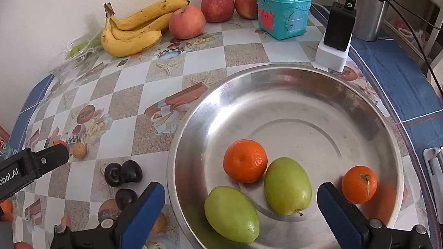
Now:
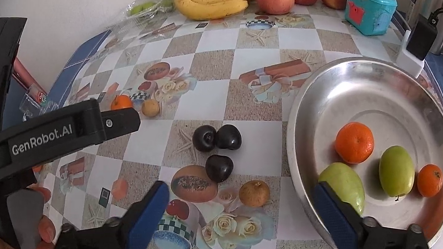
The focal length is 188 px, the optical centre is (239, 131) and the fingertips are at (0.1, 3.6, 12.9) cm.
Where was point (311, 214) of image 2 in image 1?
[193, 241]
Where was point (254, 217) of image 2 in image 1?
[159, 242]
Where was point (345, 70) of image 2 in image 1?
[241, 84]
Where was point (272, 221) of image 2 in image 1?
[175, 245]
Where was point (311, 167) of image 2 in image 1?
[200, 193]
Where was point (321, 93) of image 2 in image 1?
[211, 115]
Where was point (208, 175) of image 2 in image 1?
[118, 207]
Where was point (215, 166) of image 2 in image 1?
[122, 198]
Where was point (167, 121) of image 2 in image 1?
[91, 161]
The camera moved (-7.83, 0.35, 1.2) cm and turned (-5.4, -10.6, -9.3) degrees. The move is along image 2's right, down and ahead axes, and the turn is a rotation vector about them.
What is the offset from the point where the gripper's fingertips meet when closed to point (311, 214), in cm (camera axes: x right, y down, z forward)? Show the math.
In image 1: (193, 241)
Lens distortion: too large to triangulate
Depth by eye ≈ 12.5 cm
Right of the camera ≈ 5.5 cm
Down from the camera ≈ 6.3 cm
Offset = (right, down, depth) - fingertips = (5.5, 6.3, 12.5) - (0.1, 3.6, 12.9) = (5.4, 2.7, -0.4) cm
Between the fingers? no
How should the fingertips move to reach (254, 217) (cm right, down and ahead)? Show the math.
In image 1: (159, 242)
Lens distortion: too large to triangulate
Depth by eye ≈ 16.1 cm
Right of the camera ≈ 1.3 cm
Down from the camera ≈ 8.0 cm
Offset = (right, down, depth) - fingertips = (1.3, 8.0, 16.1) - (0.1, 3.6, 12.9) = (1.2, 4.4, 3.2) cm
Between the fingers? no
